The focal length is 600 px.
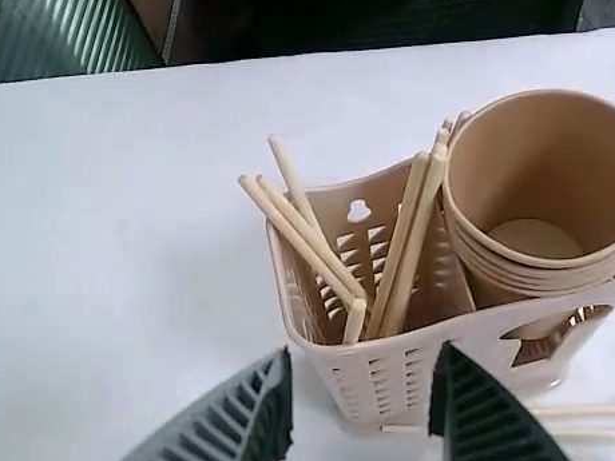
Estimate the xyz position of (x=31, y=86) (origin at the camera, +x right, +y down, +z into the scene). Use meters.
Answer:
(-0.241, -0.126, 0.543)

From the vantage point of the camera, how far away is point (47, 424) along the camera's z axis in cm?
38.5

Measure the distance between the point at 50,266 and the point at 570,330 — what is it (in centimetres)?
35.4

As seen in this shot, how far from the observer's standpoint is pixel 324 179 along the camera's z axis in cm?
44.5

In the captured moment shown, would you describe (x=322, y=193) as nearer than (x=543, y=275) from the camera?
No

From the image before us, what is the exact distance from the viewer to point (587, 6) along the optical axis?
1.431 metres

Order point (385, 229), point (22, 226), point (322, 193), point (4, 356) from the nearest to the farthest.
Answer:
1. point (322, 193)
2. point (385, 229)
3. point (4, 356)
4. point (22, 226)

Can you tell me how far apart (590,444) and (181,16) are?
1052mm

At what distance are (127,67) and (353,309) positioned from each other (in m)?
0.933

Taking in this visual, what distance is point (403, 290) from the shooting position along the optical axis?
0.846 ft

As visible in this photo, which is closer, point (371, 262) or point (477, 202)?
point (477, 202)

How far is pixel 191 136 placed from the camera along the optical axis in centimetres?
48.6

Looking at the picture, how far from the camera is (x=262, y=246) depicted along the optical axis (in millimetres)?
425

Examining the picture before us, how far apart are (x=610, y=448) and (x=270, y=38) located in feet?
2.094

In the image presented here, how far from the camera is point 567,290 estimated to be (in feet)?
0.696

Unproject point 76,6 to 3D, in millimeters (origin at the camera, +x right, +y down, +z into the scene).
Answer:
(-347, -338, 937)

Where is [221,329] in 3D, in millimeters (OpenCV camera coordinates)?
(-57, 65, 398)

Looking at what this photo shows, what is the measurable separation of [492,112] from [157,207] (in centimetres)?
29.3

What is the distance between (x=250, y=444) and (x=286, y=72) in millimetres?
435

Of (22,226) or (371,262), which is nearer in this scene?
(371,262)

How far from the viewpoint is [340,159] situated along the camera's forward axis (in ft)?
1.482

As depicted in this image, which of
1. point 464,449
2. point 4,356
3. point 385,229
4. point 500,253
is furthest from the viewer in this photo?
point 4,356

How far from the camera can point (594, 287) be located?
0.709ft
